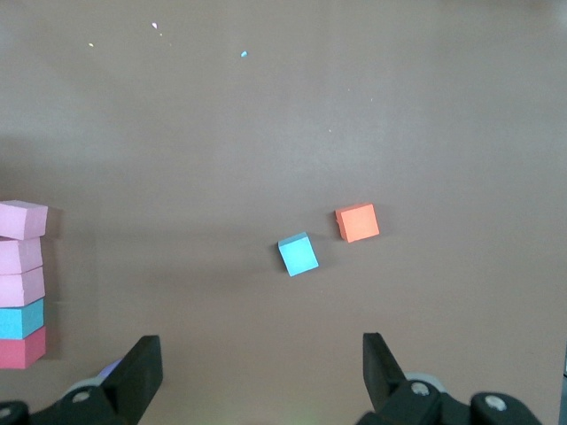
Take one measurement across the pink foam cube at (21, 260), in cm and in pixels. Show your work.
Real size ≈ 6.1 cm
Edge pixels: (21, 240), (21, 273)
Size in the image = 273 - 240 = 33 px
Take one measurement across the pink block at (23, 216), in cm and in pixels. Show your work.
Real size ≈ 7.1 cm
Edge pixels: (23, 202), (23, 239)
Size in the image = 239 - 202 = 37 px
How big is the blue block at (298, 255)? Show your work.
Real size ≈ 6.8 cm
Edge pixels: (291, 237), (304, 271)
Size in the image = sqrt((304 - 291)^2 + (271 - 237)^2) = 36 px
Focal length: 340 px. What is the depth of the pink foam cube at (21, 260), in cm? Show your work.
Depth = focal length * real size / size in the image = 340 * 6.1 / 33 = 62.8 cm
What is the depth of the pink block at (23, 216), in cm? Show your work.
Depth = focal length * real size / size in the image = 340 * 7.1 / 37 = 65.2 cm
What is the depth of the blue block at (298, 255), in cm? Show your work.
Depth = focal length * real size / size in the image = 340 * 6.8 / 36 = 64.2 cm
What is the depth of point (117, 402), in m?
0.113
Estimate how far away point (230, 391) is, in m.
0.730
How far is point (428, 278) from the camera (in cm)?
71.5
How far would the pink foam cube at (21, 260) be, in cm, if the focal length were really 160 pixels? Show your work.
Depth = focal length * real size / size in the image = 160 * 6.1 / 33 = 29.6 cm
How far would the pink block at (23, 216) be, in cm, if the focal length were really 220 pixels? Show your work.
Depth = focal length * real size / size in the image = 220 * 7.1 / 37 = 42.2 cm
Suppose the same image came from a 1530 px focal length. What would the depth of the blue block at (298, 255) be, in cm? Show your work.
Depth = focal length * real size / size in the image = 1530 * 6.8 / 36 = 289.0 cm
